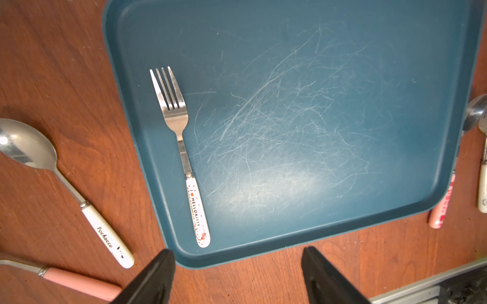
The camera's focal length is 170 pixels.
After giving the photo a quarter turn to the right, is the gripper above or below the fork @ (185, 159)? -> Below
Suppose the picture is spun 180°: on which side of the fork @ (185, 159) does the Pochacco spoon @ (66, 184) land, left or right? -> Right
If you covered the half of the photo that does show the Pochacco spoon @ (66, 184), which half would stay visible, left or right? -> Right
